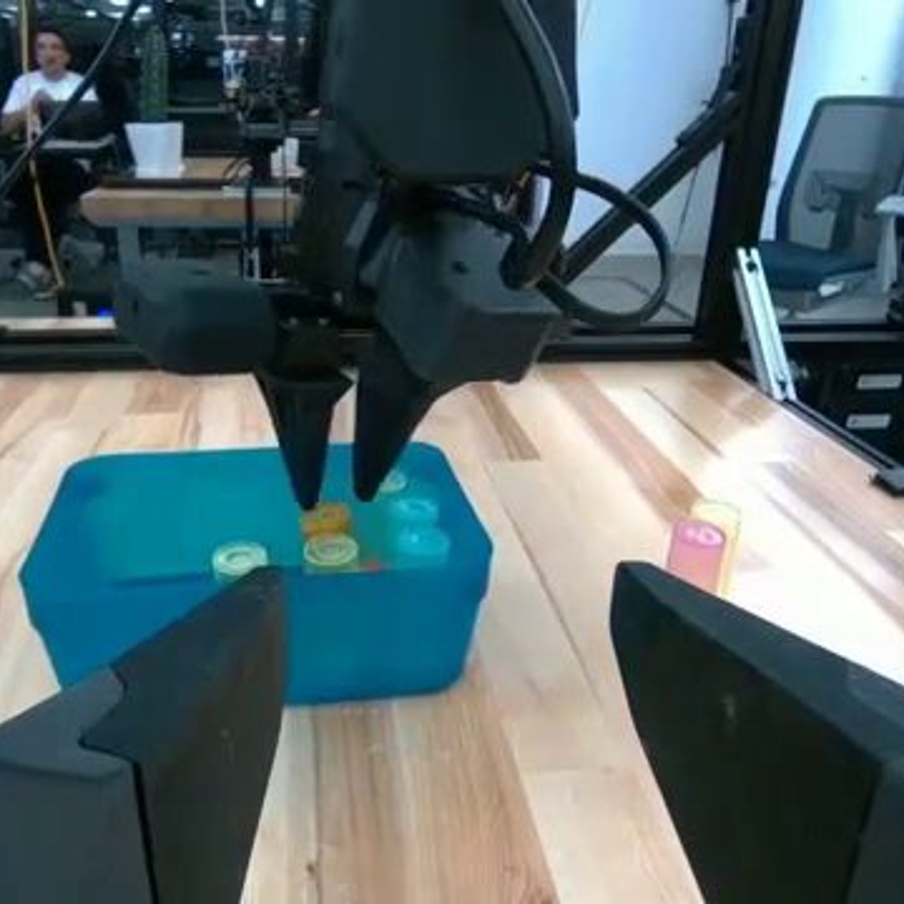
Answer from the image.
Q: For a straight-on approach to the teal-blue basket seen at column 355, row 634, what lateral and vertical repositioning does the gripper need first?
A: Left 23 mm, down 119 mm.
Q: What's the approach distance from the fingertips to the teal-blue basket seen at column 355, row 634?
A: 183 mm.
